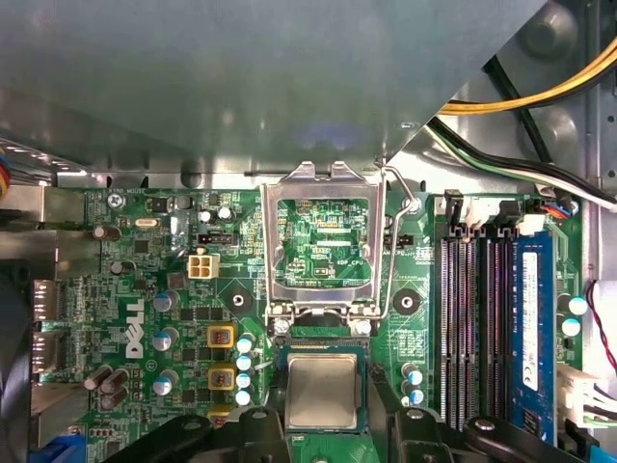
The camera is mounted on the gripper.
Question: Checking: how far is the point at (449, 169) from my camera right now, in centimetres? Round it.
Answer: The point at (449, 169) sits about 18 cm away.

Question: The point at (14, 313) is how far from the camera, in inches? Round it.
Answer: Roughly 4 in.

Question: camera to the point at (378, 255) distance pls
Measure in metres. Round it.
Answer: It's roughly 0.16 m from the lens.

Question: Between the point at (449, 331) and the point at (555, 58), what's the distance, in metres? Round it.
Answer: roughly 0.14 m

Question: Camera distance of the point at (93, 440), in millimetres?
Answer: I'd say 168 mm.

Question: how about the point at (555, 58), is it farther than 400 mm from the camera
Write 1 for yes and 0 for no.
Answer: 0

